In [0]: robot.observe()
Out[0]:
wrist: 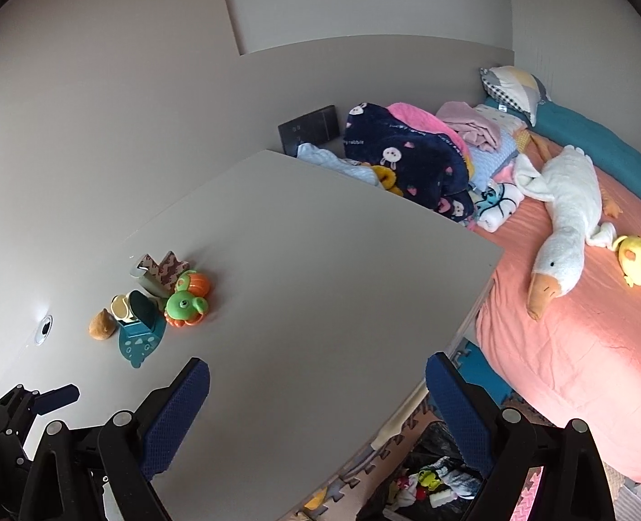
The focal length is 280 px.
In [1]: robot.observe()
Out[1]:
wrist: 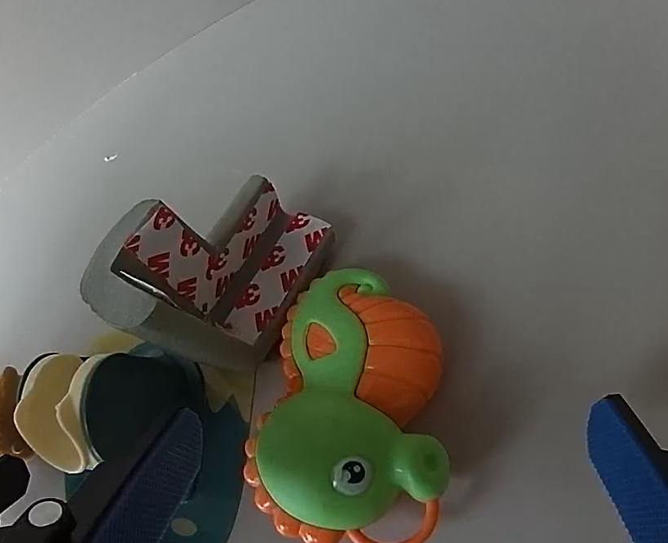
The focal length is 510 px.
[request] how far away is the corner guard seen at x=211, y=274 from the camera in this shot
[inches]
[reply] 5.8 inches
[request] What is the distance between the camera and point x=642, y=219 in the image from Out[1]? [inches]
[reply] 5.6 inches
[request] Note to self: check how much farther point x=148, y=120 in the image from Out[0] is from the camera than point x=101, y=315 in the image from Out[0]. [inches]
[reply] 3.7 inches
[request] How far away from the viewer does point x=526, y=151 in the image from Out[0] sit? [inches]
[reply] 38.9 inches
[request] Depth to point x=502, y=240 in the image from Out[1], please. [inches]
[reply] 6.1 inches
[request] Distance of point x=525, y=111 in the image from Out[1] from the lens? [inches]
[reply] 7.1 inches
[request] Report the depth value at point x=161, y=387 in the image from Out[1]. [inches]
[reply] 5.8 inches
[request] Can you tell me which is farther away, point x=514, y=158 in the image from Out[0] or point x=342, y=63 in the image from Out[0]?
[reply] point x=514, y=158 in the image from Out[0]
